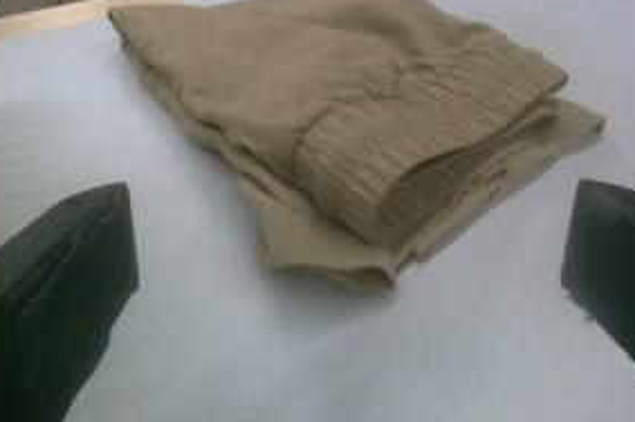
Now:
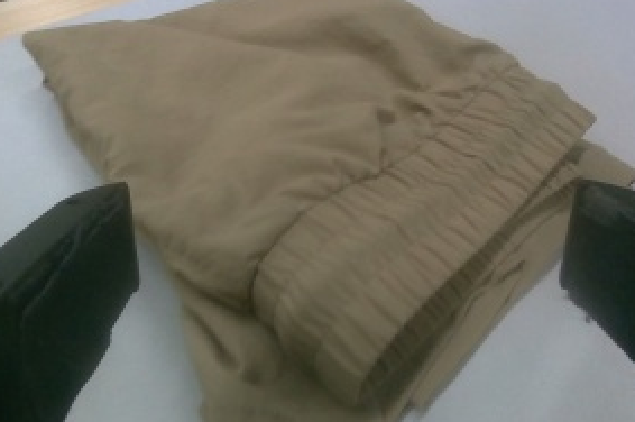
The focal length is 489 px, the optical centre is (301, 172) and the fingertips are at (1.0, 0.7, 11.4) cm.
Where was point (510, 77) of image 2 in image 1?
[499, 45]
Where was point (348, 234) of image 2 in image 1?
[368, 121]
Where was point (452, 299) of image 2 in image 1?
[446, 186]
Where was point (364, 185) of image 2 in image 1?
[379, 100]
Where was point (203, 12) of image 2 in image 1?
[249, 3]
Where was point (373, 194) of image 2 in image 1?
[386, 105]
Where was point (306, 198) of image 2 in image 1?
[336, 101]
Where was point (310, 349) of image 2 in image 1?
[337, 189]
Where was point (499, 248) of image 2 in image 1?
[485, 158]
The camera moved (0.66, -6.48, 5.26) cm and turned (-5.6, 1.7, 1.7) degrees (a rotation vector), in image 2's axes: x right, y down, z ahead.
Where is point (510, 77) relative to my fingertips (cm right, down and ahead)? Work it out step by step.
Same point in image 1: (499, 45)
Lens distortion: small
With the camera's turn undone = (499, 45) rotated by (5.6, -1.7, -1.7) degrees = (484, -12)
Parallax in y = -12 − 77 = -89 px
Pixels from centre = -12 − 172 = -184 px
Depth = (focal length × move down − pixels from centre × move ahead) ÷ parallax = (489 × (-6.48) − (-184) × 5.26) ÷ (-89) = (-3168.72 − (-967.84)) ÷ (-89) = -2200.88 ÷ (-89) = 24.7 cm
Right of the camera = (x − centre x) × depth ÷ focal length = (510 − 301) × 24.7 ÷ 489 = 10.6 cm
Down from the camera = (y − centre y) × depth ÷ focal length = (77 − 172) × 24.7 ÷ 489 = -4.8 cm
Offset = (right, down, depth) − fingertips = (10.6, -4.8, 24.7) − (1.0, 0.7, 11.4) = (9.6, -5.5, 13.3) cm
Between the fingers? no
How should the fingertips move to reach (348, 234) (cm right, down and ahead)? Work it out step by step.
Same point in image 1: (368, 121)
Lens distortion: small
With the camera's turn undone = (368, 121) rotated by (5.6, -1.7, -1.7) degrees = (352, 71)
Parallax in y = 71 − 234 = -163 px
Pixels from centre = 71 − 172 = -101 px
Depth = (focal length × move down − pixels from centre × move ahead) ÷ parallax = (489 × (-6.48) − (-101) × 5.26) ÷ (-163) = (-3168.72 − (-531.26)) ÷ (-163) = -2637.46 ÷ (-163) = 16.2 cm
Right of the camera = (x − centre x) × depth ÷ focal length = (348 − 301) × 16.2 ÷ 489 = 1.6 cm
Down from the camera = (y − centre y) × depth ÷ focal length = (234 − 172) × 16.2 ÷ 489 = 2.1 cm
Offset = (right, down, depth) − fingertips = (1.6, 2.1, 16.2) − (1.0, 0.7, 11.4) = (0.6, 1.4, 4.8) cm
Between the fingers? no
